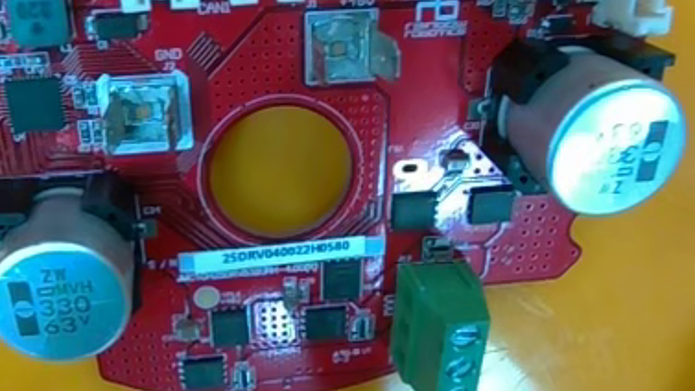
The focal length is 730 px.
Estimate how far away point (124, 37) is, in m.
0.08
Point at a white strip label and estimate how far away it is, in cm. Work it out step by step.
Position in the image: (249, 259)
Endpoints: (180, 267), (384, 246)
Span in pixels = sqrt((384 - 180)^2 + (267 - 246)^2) = 205 px
Physical span ≈ 2.8 cm
Distance from the camera = focal length * physical span / span in pixels = 730 * 2.8 / 205 = 10.0 cm
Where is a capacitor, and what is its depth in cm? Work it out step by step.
Position in the image: (594, 137)
Endpoints: (547, 80), (657, 189)
Span in pixels = sqrt((657 - 547)^2 + (189 - 80)^2) = 155 px
Physical span ≈ 1.7 cm
Distance from the camera = focal length * physical span / span in pixels = 730 * 1.7 / 155 = 8.0 cm
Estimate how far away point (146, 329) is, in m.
0.10
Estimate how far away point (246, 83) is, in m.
0.09
